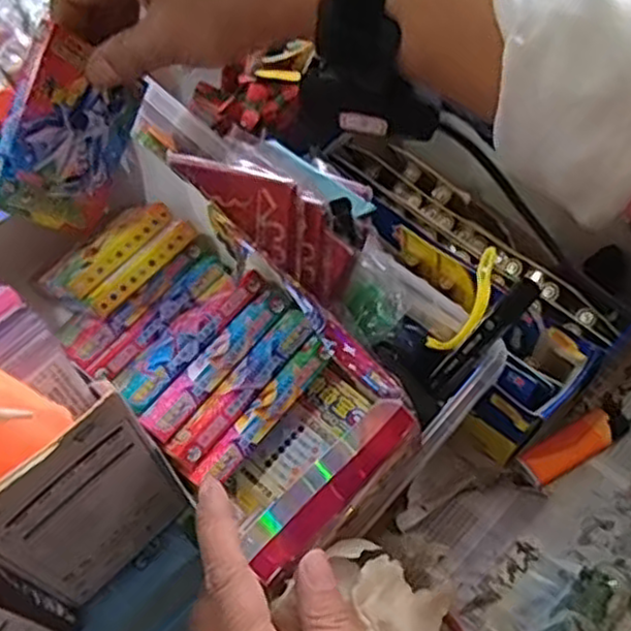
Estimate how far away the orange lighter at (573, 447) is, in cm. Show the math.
Edges: (524, 474), (623, 415)
Actual size ~ 7.9 cm
Apparent size = sqrt((623 - 524)**2 + (474 - 415)**2) = 115 px
Focal length ~ 740 px
Distance = focal length * actual size / apparent size = 740 * 7.9 / 115 = 50.8 cm
